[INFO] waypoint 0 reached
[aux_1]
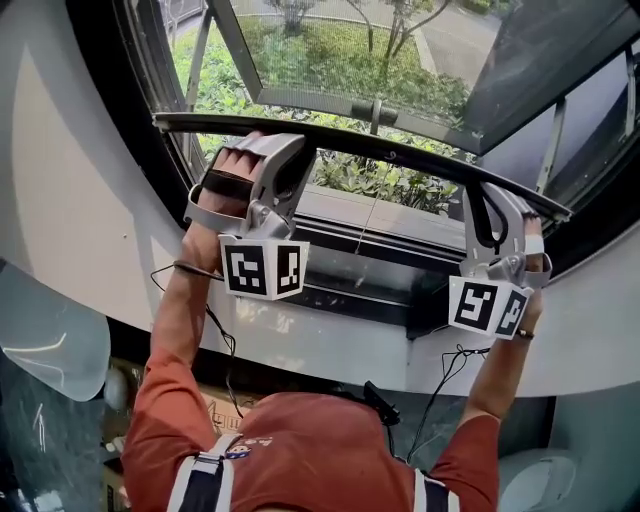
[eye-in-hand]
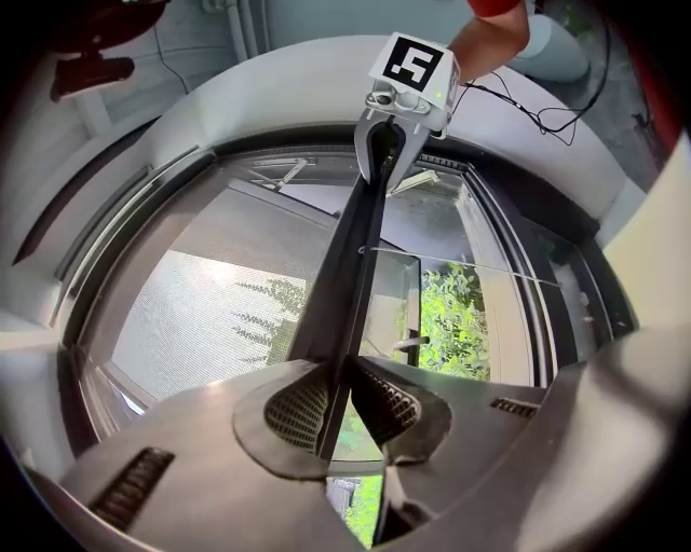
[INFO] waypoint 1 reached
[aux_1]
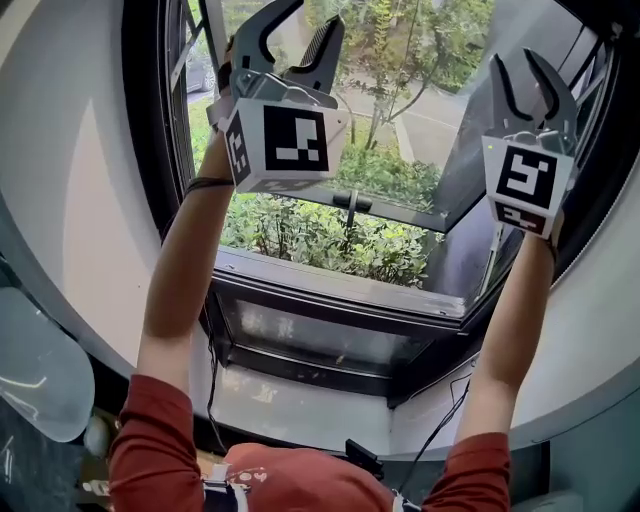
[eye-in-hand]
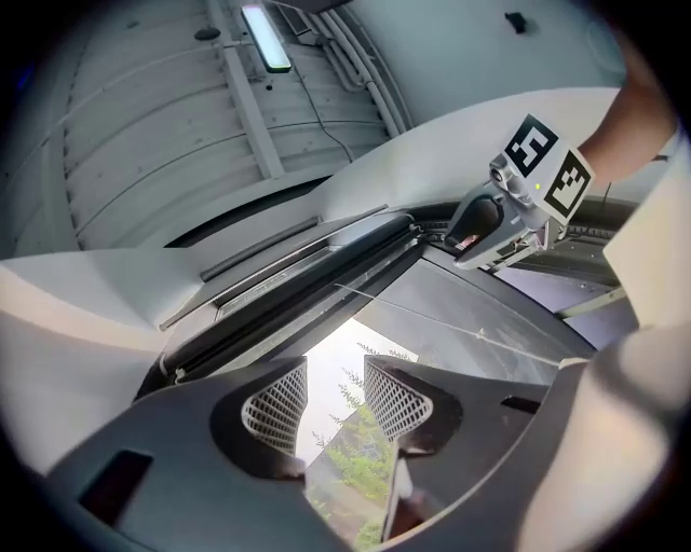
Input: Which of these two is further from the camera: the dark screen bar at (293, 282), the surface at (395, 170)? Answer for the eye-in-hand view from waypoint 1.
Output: the surface at (395, 170)
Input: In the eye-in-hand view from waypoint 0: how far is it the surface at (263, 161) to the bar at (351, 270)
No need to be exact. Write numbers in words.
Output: forty-nine centimetres
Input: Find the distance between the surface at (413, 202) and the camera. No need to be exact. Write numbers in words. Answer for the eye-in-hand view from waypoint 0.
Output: forty-eight centimetres
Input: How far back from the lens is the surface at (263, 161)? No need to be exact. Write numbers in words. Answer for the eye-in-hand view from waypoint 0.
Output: forty centimetres
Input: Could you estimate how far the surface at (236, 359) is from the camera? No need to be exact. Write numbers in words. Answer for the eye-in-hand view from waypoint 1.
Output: twenty-three centimetres
